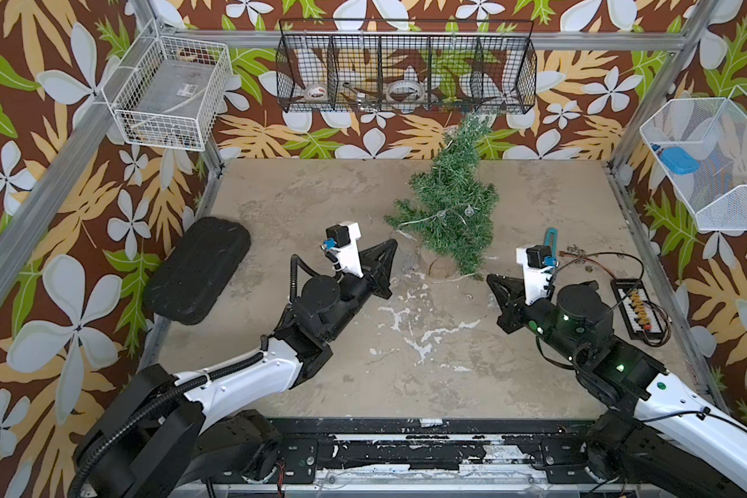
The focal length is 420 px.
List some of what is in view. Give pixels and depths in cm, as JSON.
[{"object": "small green christmas tree", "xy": [452, 208], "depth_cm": 78.6}, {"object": "white square wire basket", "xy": [170, 91], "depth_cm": 87.5}, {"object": "black base rail", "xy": [524, 449], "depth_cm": 77.4}, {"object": "blue object in basket", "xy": [676, 158], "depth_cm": 88.1}, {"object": "black oval case", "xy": [190, 281], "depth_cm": 91.1}, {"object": "vertical aluminium frame post", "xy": [679, 57], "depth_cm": 97.7}]
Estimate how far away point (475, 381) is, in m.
0.854
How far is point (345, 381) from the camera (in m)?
0.850
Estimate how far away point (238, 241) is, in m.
0.986
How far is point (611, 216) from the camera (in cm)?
112.8
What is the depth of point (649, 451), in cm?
61.7
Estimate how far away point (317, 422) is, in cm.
81.7
